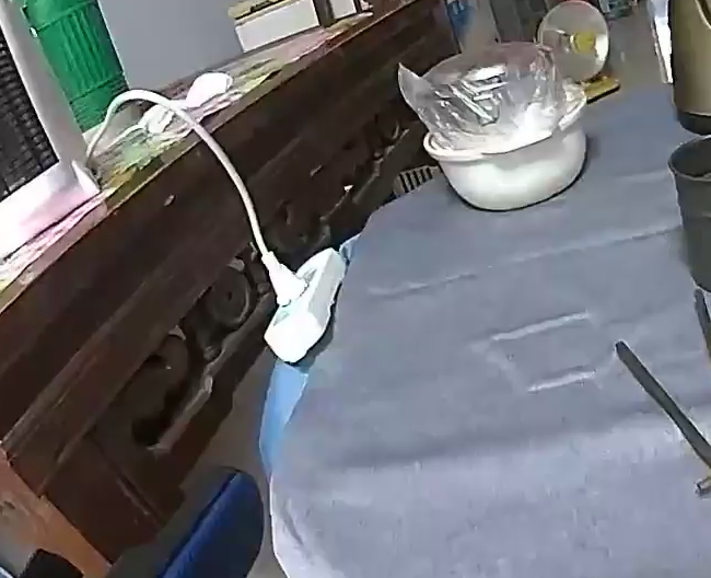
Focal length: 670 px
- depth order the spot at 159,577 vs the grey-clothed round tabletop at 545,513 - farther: The grey-clothed round tabletop at 545,513.
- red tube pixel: Not in view.
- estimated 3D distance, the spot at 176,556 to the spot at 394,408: 406mm.
